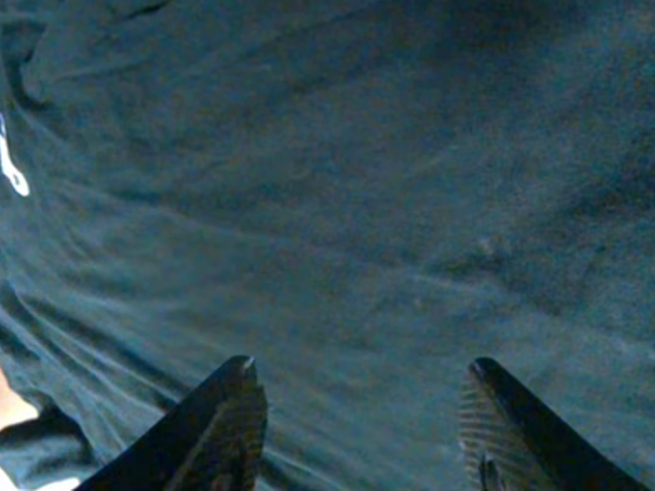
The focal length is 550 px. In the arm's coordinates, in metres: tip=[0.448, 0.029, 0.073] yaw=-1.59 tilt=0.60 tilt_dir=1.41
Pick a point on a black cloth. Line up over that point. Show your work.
Black cloth: pixel (440, 126)
Spot straight below the gripper: (516, 229)
Error right in the picture ≈ -0.026 m
Error up in the picture ≈ 0.027 m
Picture right, in the arm's axes = (cos(yaw), sin(yaw)) = (cos(-1.59), sin(-1.59)) = (-0.019, -1.000)
Picture up, in the arm's axes = (-sin(yaw), cos(yaw)) = (1.000, -0.019)
Move = error right × picture right + error up × picture up = -0.026 × (-0.019, -1.000) + 0.027 × (1.000, -0.019) = (0.027, 0.025) m
Goal = tip + move = (0.448, 0.029) + (0.027, 0.025) = (0.475, 0.054) m
Distance to move = √(0.027² + 0.025²) = 0.037 m
Lined up already (within 0.02 m)? 0.037 ≥ 0.02, so no
